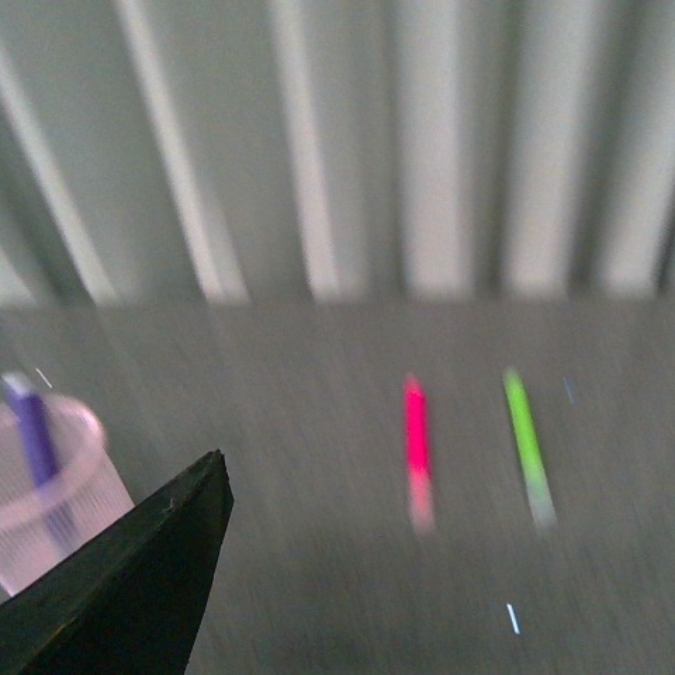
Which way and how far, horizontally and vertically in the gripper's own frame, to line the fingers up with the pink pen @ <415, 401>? 0.1 cm left, 21.3 cm down
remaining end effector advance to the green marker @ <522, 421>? ~28.9 cm
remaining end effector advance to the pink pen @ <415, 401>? ~31.5 cm
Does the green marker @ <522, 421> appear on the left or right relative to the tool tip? Right
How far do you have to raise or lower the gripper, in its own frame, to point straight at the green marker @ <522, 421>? 21.4 cm down
